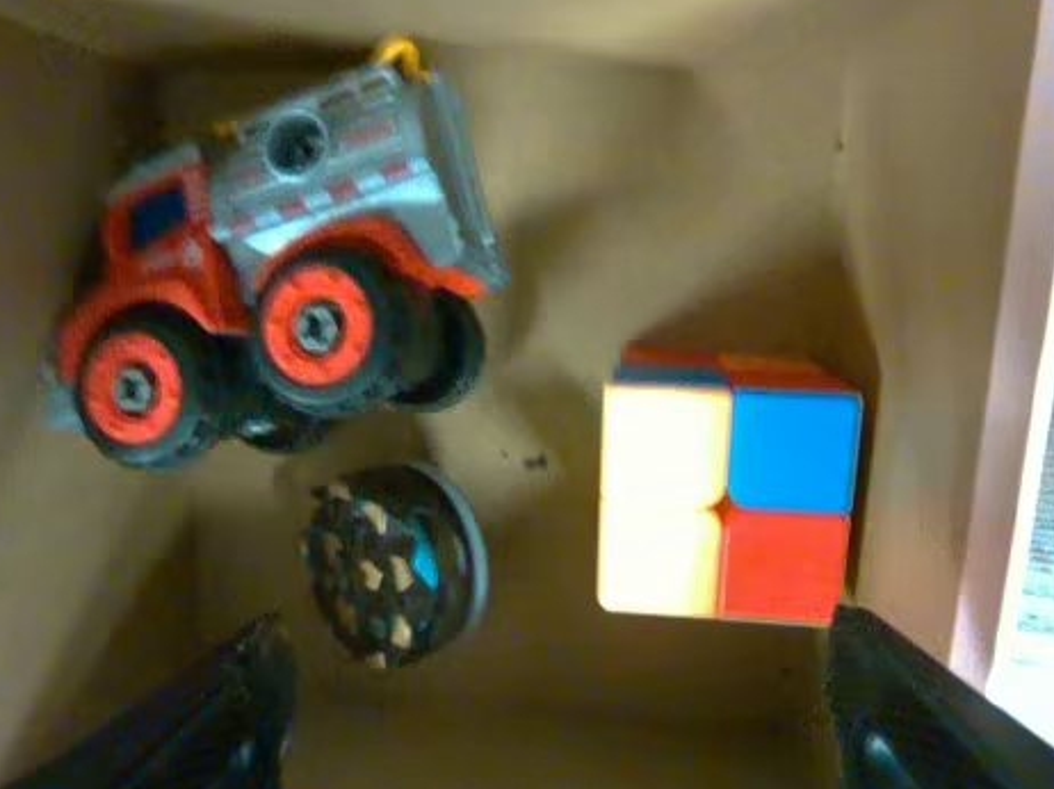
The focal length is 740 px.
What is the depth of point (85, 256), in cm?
17.2
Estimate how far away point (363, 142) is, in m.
0.150
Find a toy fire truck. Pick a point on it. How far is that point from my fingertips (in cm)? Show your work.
Where the fingertips would meet: pixel (539, 654), depth ≈ 9.5 cm
Toy fire truck: pixel (277, 318), depth ≈ 14.2 cm
Forward = object depth - fingertip depth = 14.2 - 9.5 = 4.7 cm
Right of the fingertips ≈ -5.1 cm
Down from the fingertips ≈ -4.7 cm
Distance = √(forward² + right² + down²) = √(4.7² + (-5.1)² + (-4.7)²) = 8.4 cm
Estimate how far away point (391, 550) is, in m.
0.176
